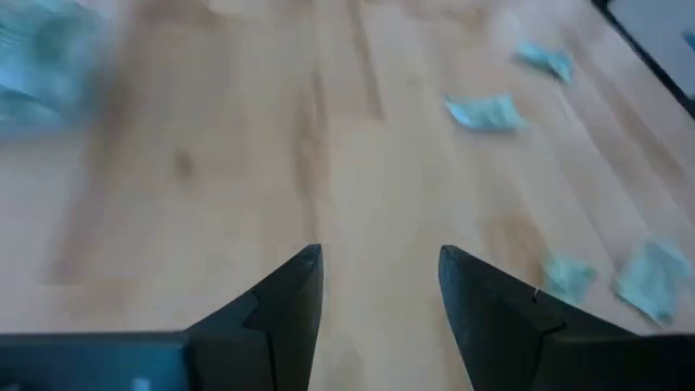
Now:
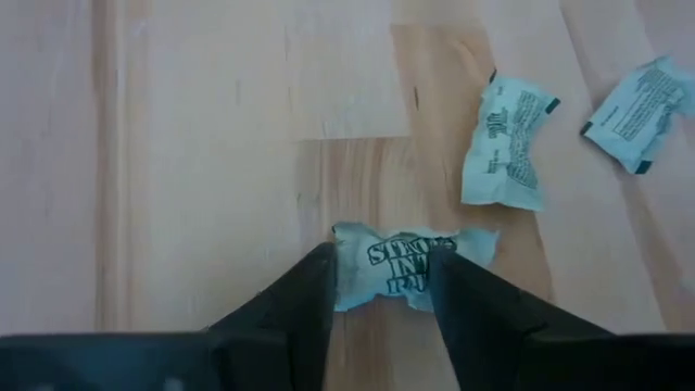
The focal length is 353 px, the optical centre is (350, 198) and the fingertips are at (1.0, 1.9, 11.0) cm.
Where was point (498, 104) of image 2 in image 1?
[559, 277]
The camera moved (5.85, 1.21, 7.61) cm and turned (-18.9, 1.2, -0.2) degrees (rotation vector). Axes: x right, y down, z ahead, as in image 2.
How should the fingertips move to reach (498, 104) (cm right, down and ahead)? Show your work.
Same point in image 1: (559, 277)
Lens distortion: small
Corrected for the turn = (559, 277) rotated by (18.9, -1.2, 0.2) degrees = (545, 160)
Disparity in y = 160 - 104 = 56 px
Pixels from centre = 160 - 198 = -38 px
Depth = (focal length * move down - pixels from centre * move ahead) / disparity = (353 * 1.21 - (-38) * 7.61) / 56 = (427.13 - (-289.18)) / 56 = 716.31 / 56 = 12.8 cm
Right of the camera = (x - centre x) * depth / focal length = (498 - 350) * 12.8 / 353 = 5.4 cm
Down from the camera = (y - centre y) * depth / focal length = (104 - 198) * 12.8 / 353 = -3.4 cm
Offset = (right, down, depth) - fingertips = (5.4, -3.4, 12.8) - (1.0, 1.9, 11.0) = (4.4, -5.3, 1.8) cm
Is that point where the fingertips would close? no
